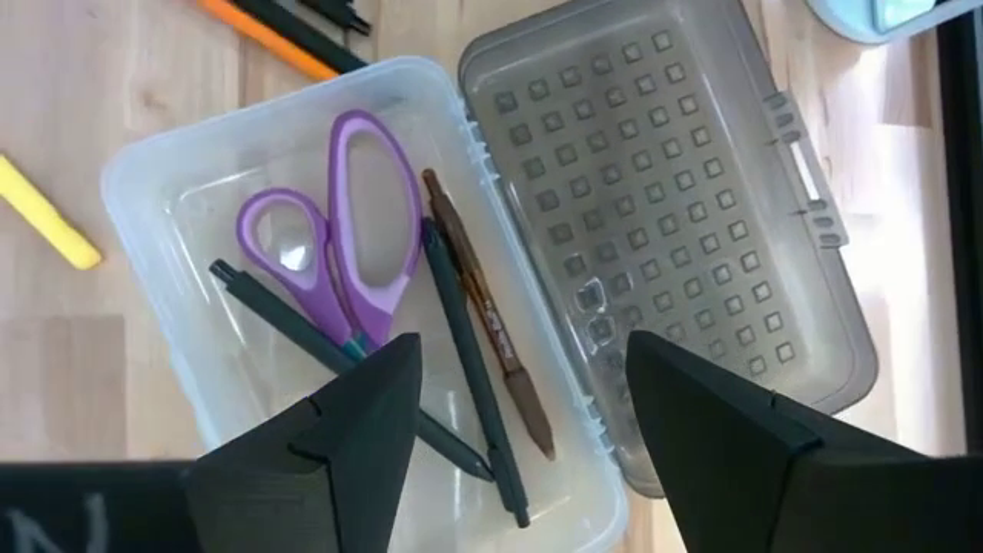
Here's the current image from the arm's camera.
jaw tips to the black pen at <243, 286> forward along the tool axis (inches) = 3.6
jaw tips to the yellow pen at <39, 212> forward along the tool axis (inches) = 3.5
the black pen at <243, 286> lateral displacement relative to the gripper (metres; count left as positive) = 0.111
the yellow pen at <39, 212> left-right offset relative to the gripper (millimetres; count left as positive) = 182
